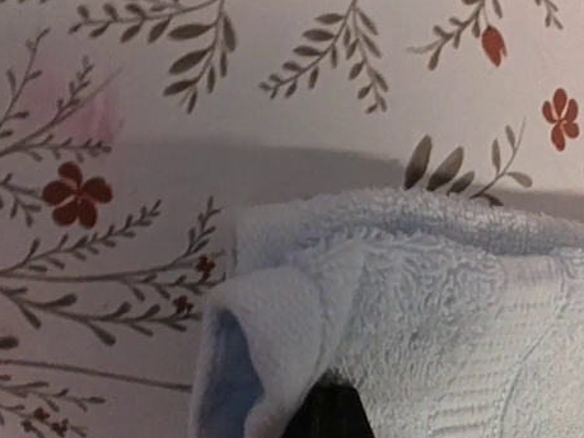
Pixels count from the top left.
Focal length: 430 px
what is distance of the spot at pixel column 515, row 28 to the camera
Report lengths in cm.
The depth is 9.9 cm.
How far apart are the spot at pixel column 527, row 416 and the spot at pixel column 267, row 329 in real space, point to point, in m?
Around 0.089 m, point to point.
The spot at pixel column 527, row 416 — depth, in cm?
That's 11.1 cm.
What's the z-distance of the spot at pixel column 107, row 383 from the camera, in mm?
It's roughly 92 mm from the lens.
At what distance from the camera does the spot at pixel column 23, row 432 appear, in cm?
Close to 9.0 cm.
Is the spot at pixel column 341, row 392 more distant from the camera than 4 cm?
yes
